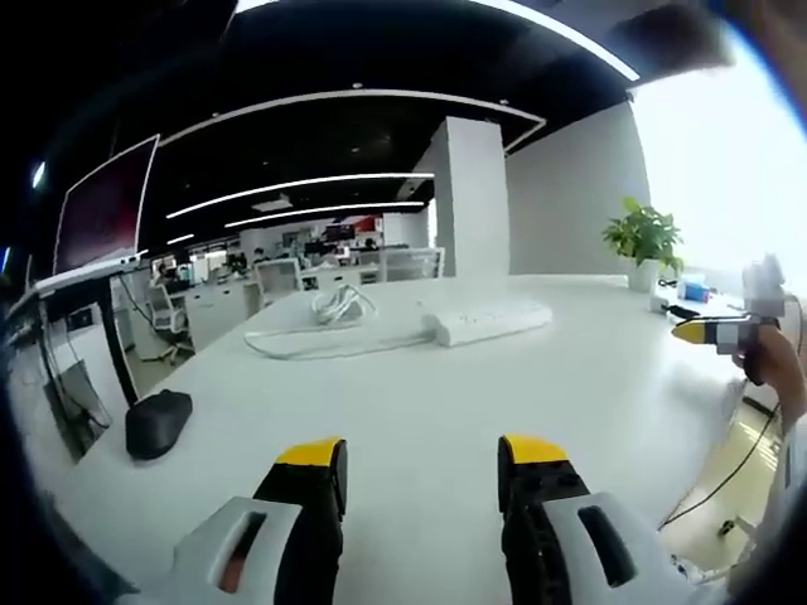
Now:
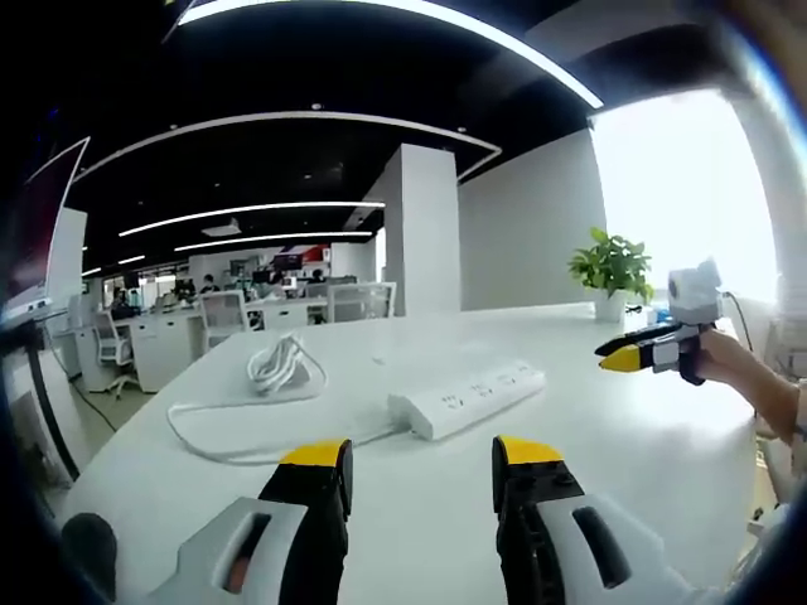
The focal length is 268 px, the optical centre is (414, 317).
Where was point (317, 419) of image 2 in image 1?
[366, 336]
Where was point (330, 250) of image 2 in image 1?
[383, 220]
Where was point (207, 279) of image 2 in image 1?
[258, 252]
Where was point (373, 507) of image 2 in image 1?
[398, 378]
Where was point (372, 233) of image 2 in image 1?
[424, 203]
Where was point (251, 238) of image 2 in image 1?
[302, 211]
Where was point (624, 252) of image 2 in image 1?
[655, 223]
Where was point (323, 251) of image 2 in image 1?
[375, 221]
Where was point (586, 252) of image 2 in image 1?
[619, 222]
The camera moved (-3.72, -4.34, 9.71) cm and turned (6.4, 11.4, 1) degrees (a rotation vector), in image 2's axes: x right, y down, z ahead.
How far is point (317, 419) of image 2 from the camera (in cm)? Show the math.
Same point in image 1: (366, 336)
Lens distortion: too large to triangulate
Depth: about 28.2 cm
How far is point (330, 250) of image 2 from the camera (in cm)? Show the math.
Same point in image 1: (383, 220)
Lens distortion: small
With the camera's turn undone = (383, 220) rotated by (-6.4, -11.4, -1) degrees = (327, 250)
Parallax in x = 327 - 330 = -3 px, too small to triangulate
Depth: about 500.1 cm
